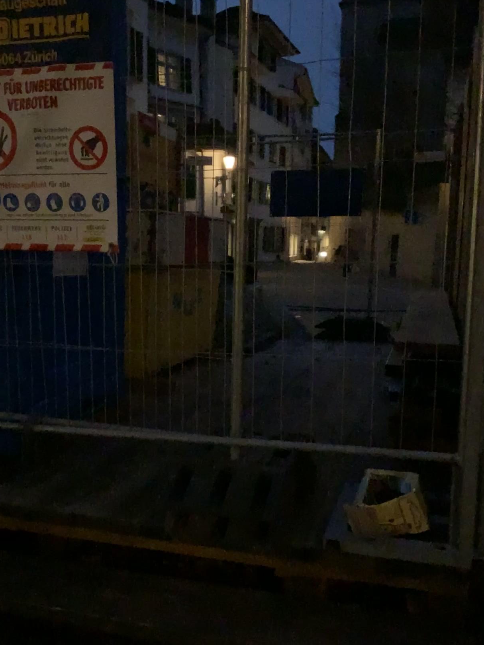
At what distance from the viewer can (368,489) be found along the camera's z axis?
2391 mm

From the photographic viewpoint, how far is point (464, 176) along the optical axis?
182cm

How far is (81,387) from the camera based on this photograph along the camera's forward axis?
90.7 inches

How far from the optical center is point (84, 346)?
227 centimetres

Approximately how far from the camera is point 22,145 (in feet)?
7.27

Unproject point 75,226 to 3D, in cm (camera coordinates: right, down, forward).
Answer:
(-57, -33, 220)

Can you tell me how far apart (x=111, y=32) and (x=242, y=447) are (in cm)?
142

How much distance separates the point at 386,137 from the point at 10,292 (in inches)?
56.8

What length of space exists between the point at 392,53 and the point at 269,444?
1.25 metres

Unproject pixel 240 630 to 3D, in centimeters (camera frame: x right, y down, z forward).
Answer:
(-1, 91, 188)

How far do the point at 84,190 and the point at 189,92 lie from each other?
0.49 meters

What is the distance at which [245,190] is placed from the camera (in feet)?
6.72

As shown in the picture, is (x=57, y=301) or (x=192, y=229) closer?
(x=57, y=301)

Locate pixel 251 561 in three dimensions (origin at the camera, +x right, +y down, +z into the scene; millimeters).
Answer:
(32, 762, 2018)

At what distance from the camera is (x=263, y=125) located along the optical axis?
6.58 feet

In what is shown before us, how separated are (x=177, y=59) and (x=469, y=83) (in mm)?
903

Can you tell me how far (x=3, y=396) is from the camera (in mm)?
2455

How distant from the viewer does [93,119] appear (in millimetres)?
2143

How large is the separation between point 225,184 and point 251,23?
49 cm
